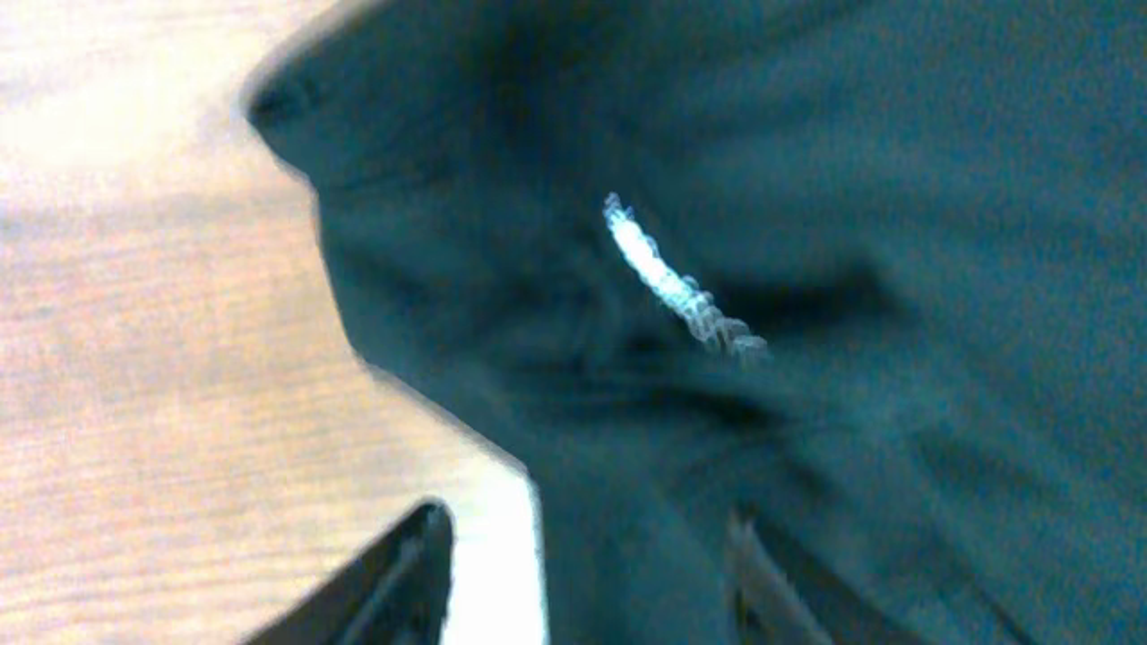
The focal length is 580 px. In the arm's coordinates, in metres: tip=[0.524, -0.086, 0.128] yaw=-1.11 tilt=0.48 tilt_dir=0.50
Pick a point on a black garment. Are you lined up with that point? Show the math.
Black garment: at (870, 158)
Spot straight below the gripper: (581, 416)
Error right in the picture ≈ 0.111 m
Error up in the picture ≈ 0.101 m
Picture right, in the arm's axes = (cos(yaw), sin(yaw)) = (cos(-1.11), sin(-1.11)) = (0.445, -0.896)
Picture up, in the arm's axes = (-sin(yaw), cos(yaw)) = (0.896, 0.445)
Move = error right * picture right + error up * picture up = 0.111 * (0.445, -0.896) + 0.101 * (0.896, 0.445) = (0.140, -0.055) m
Target = tip + move = (0.524, -0.086) + (0.140, -0.055) = (0.664, -0.141) m
Distance to move = sqrt(0.140^2 + (-0.055)^2) = 0.150 m
Lined up (within 0.02 m)? 0.150 >= 0.02, so no
